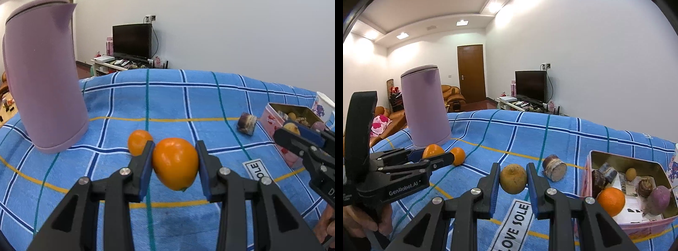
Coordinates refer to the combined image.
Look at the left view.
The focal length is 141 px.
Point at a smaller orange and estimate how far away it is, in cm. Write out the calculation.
Location: (139, 142)
Opposite edges: (129, 151), (147, 130)
Span in the image = sqrt((147 - 129)^2 + (151 - 130)^2) = 28 px
Real span ≈ 3.7 cm
Depth = focal length * real span / span in the image = 141 * 3.7 / 28 = 18.6 cm
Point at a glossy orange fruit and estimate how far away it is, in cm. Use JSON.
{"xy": [174, 163], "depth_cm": 8.8}
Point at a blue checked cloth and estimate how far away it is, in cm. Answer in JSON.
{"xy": [169, 99], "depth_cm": 28.2}
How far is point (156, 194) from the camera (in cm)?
14.0
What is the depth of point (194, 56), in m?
1.432
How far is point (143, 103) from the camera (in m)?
0.273
